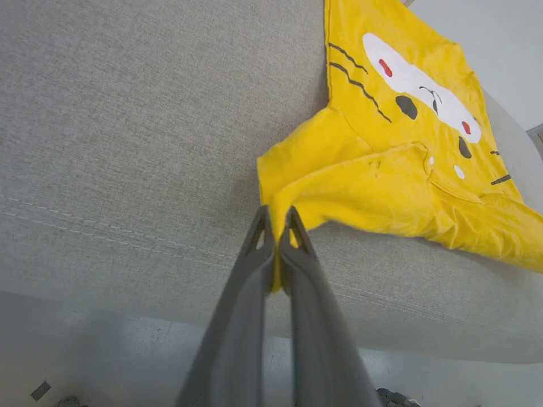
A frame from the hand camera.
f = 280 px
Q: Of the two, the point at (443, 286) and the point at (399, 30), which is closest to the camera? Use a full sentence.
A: Between the point at (443, 286) and the point at (399, 30), the one that comes first in depth is the point at (443, 286).
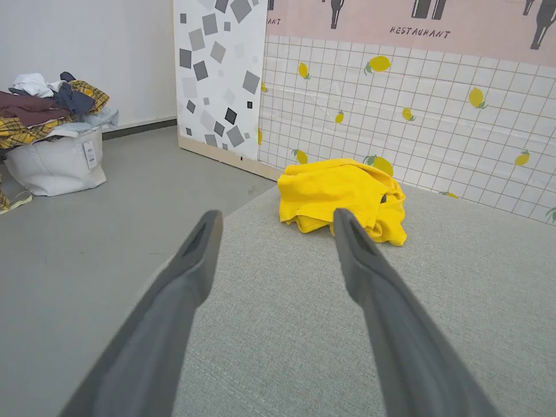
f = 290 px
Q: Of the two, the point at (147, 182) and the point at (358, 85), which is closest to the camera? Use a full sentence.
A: Between the point at (147, 182) and the point at (358, 85), the one that comes first in depth is the point at (358, 85).
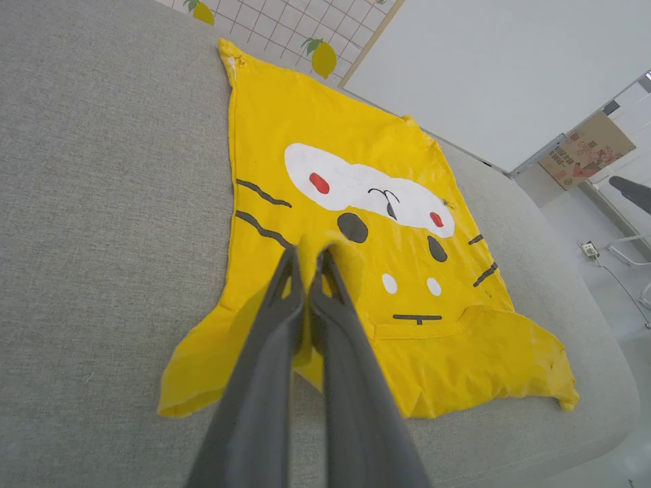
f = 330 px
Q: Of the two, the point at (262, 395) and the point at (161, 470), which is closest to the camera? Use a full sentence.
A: Between the point at (262, 395) and the point at (161, 470), the one that comes first in depth is the point at (262, 395).
